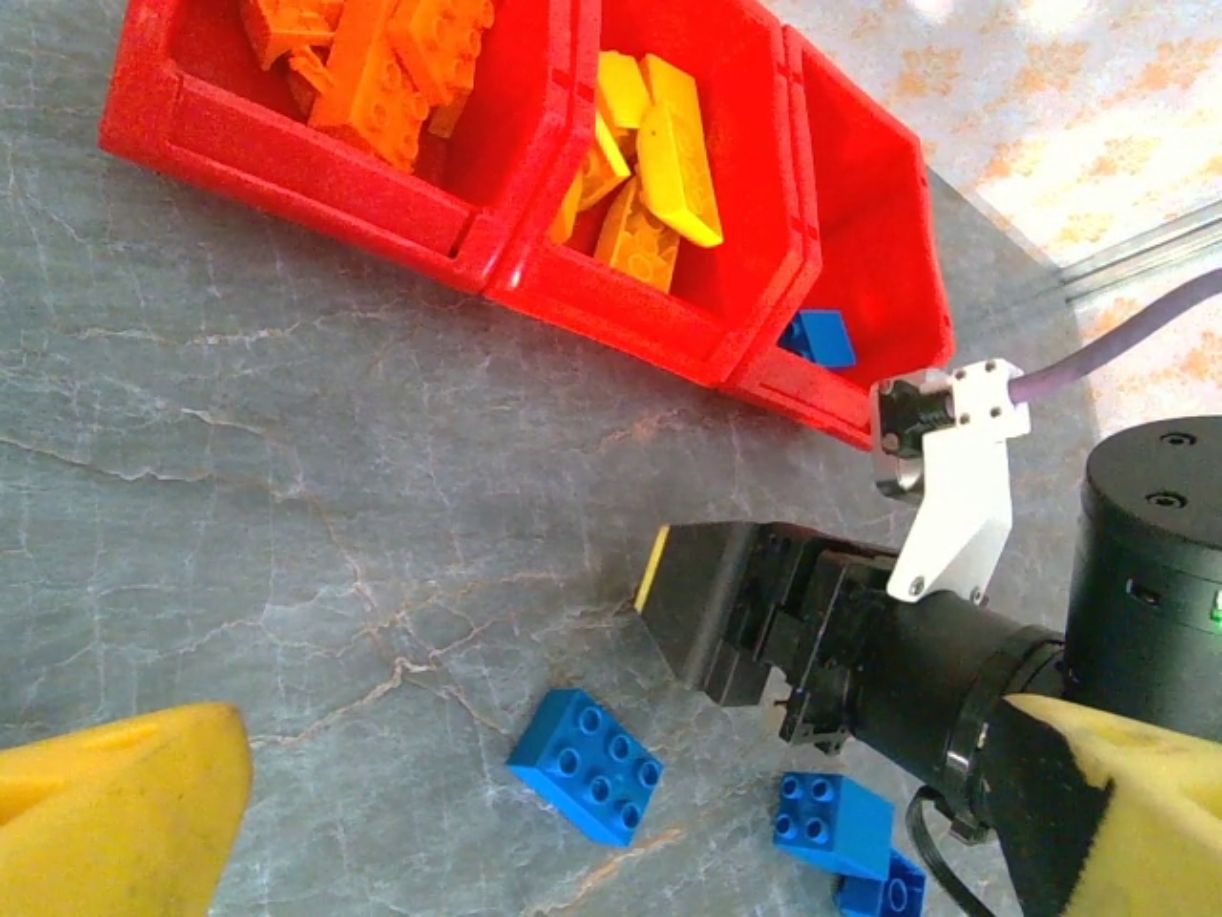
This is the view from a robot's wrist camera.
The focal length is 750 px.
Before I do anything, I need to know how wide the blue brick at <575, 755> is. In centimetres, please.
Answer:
I'd estimate 3 cm.
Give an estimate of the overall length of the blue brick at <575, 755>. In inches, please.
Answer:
around 2 in
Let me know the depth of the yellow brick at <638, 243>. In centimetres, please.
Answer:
I'd say 33 cm.
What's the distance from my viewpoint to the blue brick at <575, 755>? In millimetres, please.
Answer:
It's 250 mm away.
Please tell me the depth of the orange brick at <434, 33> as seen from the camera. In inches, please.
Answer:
It's about 10 in away.
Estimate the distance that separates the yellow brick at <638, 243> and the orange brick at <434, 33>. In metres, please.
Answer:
Straight line: 0.12 m.
